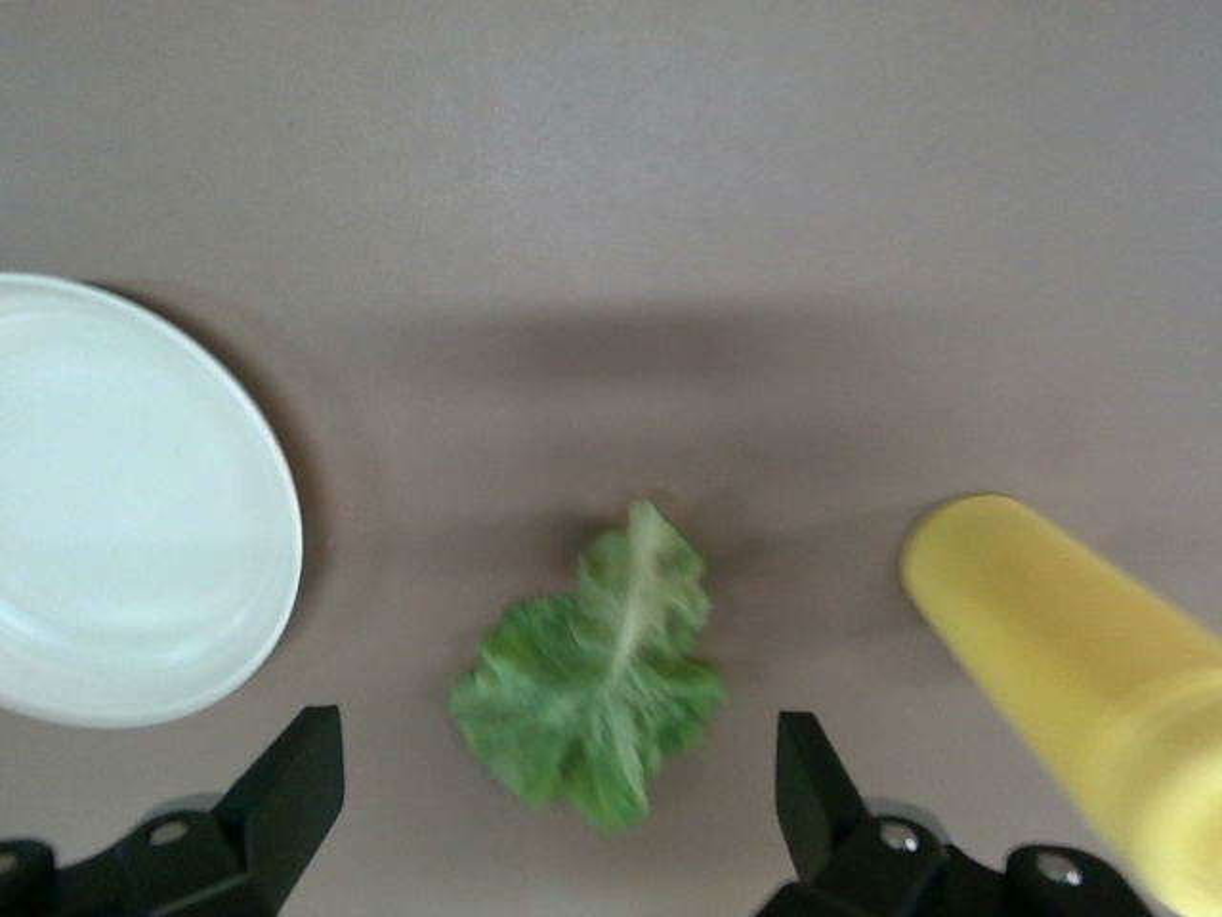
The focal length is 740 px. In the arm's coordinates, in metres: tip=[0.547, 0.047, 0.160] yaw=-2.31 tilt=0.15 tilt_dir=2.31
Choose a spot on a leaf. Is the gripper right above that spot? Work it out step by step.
Leaf: pixel (590, 690)
Spot straight below the gripper: (592, 496)
Error right in the picture ≈ -0.001 m
Error up in the picture ≈ -0.088 m
Picture right, in the arm's axes = (cos(yaw), sin(yaw)) = (cos(-2.31), sin(-2.31)) = (-0.674, -0.739)
Picture up, in the arm's axes = (-sin(yaw), cos(yaw)) = (0.739, -0.674)
Move = error right × picture right + error up × picture up = -0.001 × (-0.674, -0.739) + (-0.088) × (0.739, -0.674) = (-0.064, 0.060) m
Goal = tip + move = (0.547, 0.047) + (-0.064, 0.060) = (0.483, 0.107) m
Length of the move = √((-0.064)² + 0.060²) = 0.088 m
Lined up (within 0.02 m)? 0.088 ≥ 0.02, so no
